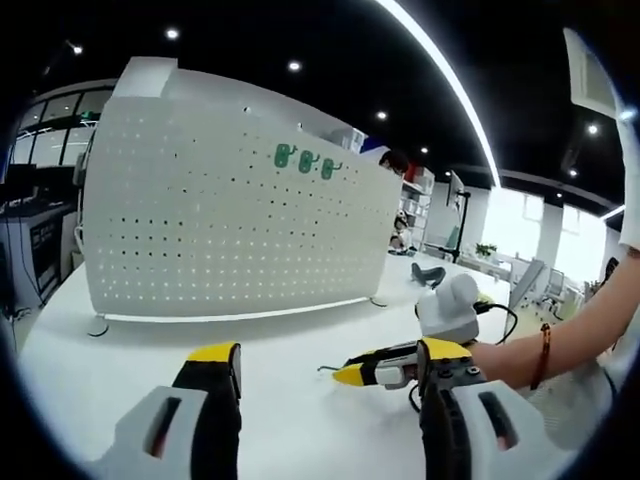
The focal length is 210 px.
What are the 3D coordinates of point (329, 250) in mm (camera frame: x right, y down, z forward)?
(10, 13, 467)

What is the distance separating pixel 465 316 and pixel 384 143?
4570mm

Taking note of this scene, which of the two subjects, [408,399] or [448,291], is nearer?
[448,291]

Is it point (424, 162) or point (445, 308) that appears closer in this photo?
point (445, 308)

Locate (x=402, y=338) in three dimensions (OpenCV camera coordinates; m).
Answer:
(0.170, 0.207, 0.412)

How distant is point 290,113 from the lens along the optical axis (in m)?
2.67

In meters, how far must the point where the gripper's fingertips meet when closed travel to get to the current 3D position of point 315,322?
0.33

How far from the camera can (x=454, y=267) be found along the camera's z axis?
1.49 meters

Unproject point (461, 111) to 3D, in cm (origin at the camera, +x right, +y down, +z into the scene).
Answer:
(208.5, -203.8, 224.3)

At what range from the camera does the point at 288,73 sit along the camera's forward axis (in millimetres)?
2249

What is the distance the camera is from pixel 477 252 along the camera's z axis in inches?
121.16

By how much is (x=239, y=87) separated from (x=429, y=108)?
2.83 metres

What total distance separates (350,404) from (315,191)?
371 millimetres

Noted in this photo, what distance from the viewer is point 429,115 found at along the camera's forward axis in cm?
271.9

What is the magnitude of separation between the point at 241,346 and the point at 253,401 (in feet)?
0.38

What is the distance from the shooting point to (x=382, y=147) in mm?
3905

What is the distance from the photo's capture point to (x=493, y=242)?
4.01 metres

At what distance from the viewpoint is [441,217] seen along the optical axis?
4.67m

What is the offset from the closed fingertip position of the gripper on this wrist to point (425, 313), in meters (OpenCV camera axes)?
(0.108, 0.022, 0.072)

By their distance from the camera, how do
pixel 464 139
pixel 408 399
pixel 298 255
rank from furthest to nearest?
pixel 464 139 > pixel 298 255 > pixel 408 399

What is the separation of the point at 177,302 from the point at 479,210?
5946 millimetres

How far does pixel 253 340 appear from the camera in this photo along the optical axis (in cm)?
32.3

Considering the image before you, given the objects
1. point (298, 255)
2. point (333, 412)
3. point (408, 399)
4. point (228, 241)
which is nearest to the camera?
point (333, 412)

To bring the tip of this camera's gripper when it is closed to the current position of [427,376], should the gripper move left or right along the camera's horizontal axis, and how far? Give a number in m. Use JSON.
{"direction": "right", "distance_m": 0.048}

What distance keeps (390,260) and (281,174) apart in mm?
1067

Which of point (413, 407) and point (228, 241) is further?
point (228, 241)

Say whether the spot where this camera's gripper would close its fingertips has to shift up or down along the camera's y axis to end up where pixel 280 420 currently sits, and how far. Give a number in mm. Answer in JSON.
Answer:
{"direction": "down", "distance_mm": 153}
